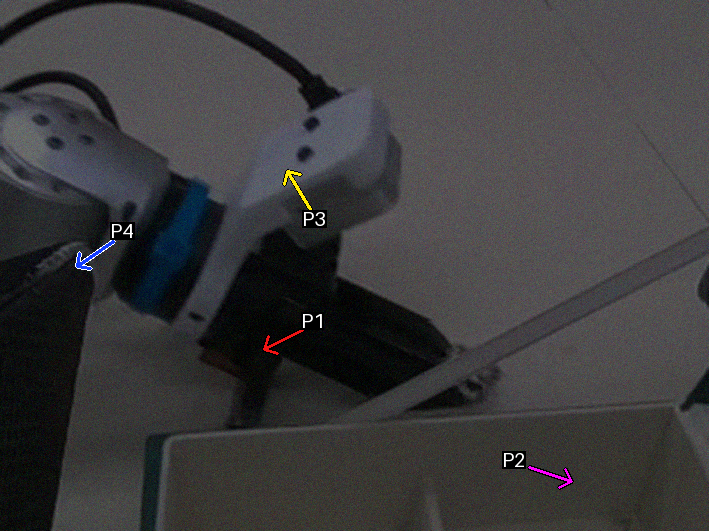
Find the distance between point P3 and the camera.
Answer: 0.289 metres
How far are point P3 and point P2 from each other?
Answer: 0.138 metres
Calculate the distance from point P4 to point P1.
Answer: 0.215 metres
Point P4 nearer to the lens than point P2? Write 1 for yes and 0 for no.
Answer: 1
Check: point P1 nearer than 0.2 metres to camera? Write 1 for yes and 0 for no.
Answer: 0
